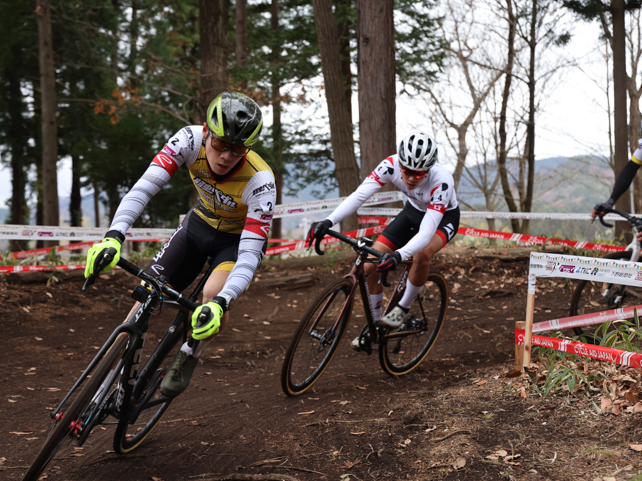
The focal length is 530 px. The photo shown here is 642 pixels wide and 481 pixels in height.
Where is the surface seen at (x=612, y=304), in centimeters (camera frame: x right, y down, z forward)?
(335, 74, 607)

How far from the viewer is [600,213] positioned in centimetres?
622

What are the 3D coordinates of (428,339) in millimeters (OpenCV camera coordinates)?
(1265, 1168, 6278)

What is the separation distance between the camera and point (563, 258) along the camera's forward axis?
4508mm

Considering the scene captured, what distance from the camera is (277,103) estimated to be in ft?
57.3

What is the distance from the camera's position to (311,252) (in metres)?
11.2

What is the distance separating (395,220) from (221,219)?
222 cm

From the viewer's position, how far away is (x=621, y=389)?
155 inches

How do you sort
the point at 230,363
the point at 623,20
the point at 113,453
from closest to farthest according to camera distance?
the point at 113,453 → the point at 230,363 → the point at 623,20

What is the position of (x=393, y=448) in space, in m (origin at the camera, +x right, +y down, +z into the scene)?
(0.52, 1.48, 3.78)

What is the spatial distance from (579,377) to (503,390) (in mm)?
611

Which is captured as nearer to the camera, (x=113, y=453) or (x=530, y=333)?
(x=113, y=453)

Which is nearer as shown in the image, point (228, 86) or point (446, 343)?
point (446, 343)

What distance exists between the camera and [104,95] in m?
22.3

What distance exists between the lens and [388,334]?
18.2ft

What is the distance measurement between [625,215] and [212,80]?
10.3 meters

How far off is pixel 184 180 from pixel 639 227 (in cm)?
1980

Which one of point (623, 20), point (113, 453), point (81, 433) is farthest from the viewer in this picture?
point (623, 20)

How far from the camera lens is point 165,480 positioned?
3.47 metres

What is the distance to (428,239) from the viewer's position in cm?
512

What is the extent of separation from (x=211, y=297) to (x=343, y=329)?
175cm

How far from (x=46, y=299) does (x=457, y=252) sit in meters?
7.42
